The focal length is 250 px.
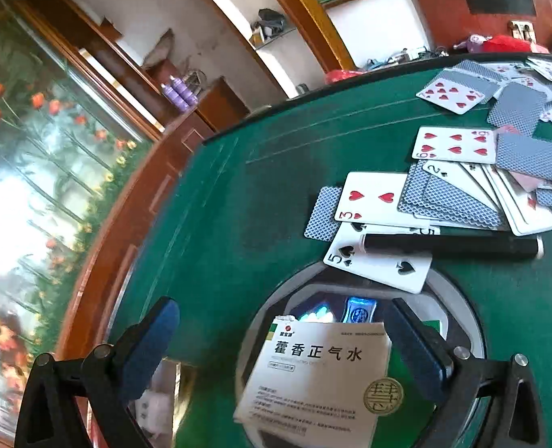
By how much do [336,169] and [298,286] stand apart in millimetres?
131

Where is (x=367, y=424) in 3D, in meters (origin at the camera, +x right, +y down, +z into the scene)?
(0.056, 0.124, 0.108)

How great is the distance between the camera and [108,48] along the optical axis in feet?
3.01

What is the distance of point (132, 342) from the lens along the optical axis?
0.07 m

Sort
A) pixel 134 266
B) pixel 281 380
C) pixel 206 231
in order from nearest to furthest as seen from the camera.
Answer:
1. pixel 281 380
2. pixel 206 231
3. pixel 134 266

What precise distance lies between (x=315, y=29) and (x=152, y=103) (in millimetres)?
1029

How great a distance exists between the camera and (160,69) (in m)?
1.18

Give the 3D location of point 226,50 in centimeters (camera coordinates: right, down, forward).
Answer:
(-31.0, -107.4, 123.8)

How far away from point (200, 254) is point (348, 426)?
0.852ft

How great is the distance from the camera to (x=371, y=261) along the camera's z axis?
174 mm

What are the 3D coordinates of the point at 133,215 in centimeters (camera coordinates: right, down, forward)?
(-66.1, -3.9, 101.5)

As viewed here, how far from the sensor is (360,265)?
0.18 metres

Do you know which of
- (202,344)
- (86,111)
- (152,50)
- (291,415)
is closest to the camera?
(291,415)

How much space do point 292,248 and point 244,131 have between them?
1.076 ft

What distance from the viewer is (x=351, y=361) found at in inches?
5.54

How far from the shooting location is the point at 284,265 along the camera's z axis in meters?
0.22

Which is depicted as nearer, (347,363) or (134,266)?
(347,363)

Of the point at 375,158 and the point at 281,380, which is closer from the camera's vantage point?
the point at 281,380

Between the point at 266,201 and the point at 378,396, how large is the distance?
233 millimetres

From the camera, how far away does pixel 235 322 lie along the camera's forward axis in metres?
0.22

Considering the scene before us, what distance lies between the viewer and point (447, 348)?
63 mm

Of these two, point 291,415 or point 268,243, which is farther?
point 268,243

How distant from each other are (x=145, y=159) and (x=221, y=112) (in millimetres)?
540
